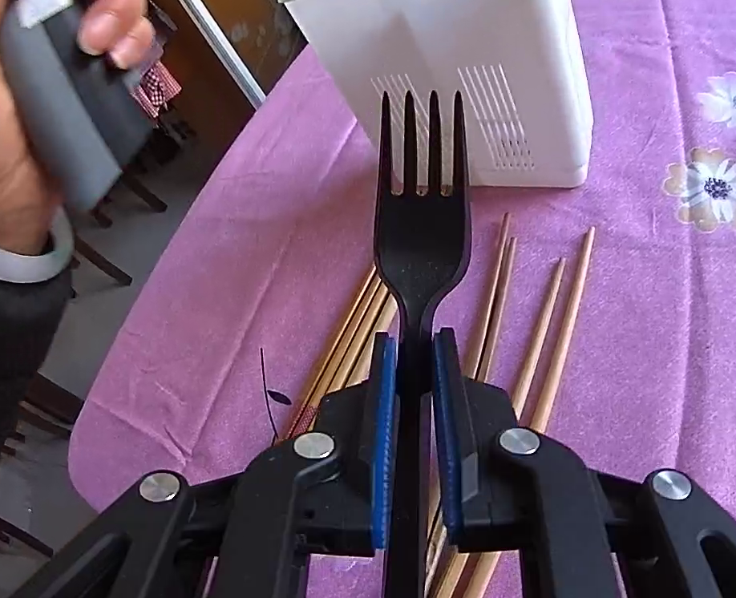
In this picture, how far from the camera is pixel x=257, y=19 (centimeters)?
141.8 centimeters
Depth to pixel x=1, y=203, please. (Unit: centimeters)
13.5 centimeters
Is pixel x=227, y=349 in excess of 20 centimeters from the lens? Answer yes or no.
yes
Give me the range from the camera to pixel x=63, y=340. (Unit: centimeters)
187.0 centimeters
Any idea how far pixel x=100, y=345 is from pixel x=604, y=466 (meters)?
1.900 meters
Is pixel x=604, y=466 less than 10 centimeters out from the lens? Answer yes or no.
no
